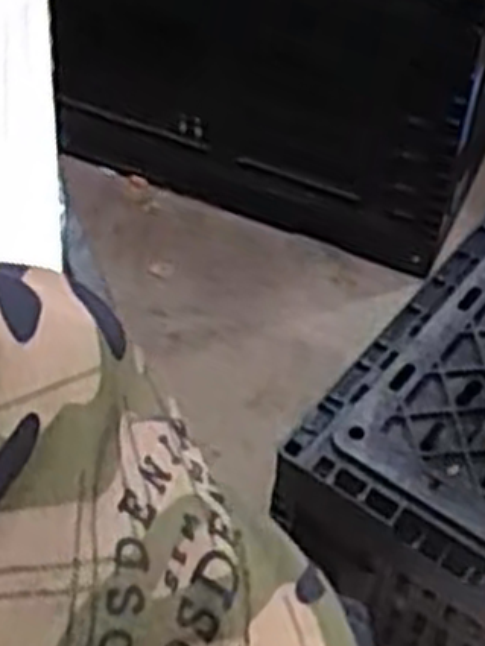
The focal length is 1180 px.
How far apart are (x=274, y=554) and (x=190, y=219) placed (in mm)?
752

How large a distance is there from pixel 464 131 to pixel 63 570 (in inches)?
27.59

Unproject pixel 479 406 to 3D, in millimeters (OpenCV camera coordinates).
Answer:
(132, 46, 661)

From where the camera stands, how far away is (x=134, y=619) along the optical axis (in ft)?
0.862

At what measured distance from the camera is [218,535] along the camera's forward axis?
0.279 metres

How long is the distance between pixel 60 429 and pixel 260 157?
757mm

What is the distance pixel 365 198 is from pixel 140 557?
73.5cm

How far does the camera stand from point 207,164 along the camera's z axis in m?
1.025

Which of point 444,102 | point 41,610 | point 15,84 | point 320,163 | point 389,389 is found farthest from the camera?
point 320,163

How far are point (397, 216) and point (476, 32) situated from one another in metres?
0.182

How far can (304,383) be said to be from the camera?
3.245ft

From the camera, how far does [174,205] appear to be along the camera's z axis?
3.419 feet

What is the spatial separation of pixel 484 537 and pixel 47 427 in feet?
1.314

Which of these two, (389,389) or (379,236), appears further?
(379,236)

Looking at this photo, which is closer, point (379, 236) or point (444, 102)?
point (444, 102)

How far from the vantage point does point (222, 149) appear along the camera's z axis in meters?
1.009

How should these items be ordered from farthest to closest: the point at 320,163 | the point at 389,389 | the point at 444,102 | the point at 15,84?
the point at 320,163 > the point at 444,102 > the point at 15,84 > the point at 389,389

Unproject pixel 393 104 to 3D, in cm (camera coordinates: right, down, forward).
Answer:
(11.7, -16.9, 90.3)

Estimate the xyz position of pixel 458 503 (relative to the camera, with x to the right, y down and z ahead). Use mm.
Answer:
(113, 94, 622)

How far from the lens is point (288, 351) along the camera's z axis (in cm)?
99.7

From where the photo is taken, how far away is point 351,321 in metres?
0.989

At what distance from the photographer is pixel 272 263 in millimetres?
1016
